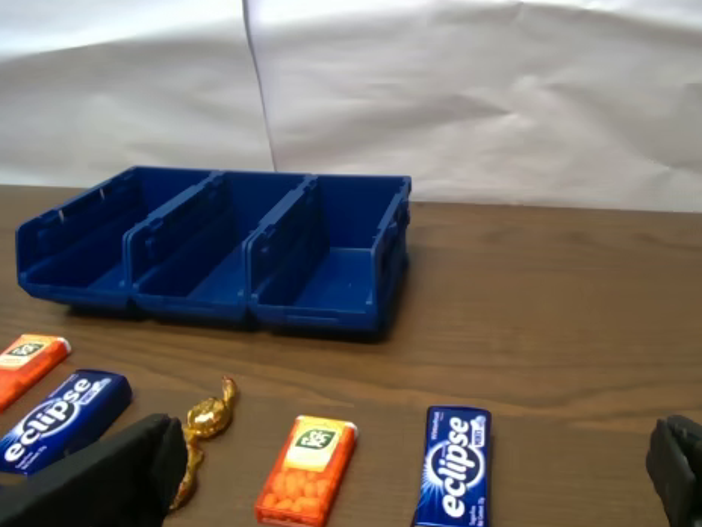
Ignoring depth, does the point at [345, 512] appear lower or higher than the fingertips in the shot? The point at [345, 512] is lower in the shot.
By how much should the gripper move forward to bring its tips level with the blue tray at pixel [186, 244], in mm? 318 millimetres along the approach axis.
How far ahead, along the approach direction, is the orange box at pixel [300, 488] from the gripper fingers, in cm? Around 10.0 centimetres to go.
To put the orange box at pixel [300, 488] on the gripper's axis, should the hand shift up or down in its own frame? It's down.
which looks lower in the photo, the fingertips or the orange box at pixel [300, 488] In the photo, the orange box at pixel [300, 488] appears lower than the fingertips.
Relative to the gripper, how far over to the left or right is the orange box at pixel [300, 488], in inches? Estimate: 2.7 inches to the left.
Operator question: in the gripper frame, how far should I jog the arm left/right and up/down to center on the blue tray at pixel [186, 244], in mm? Go 217 millimetres to the left and 119 millimetres down.
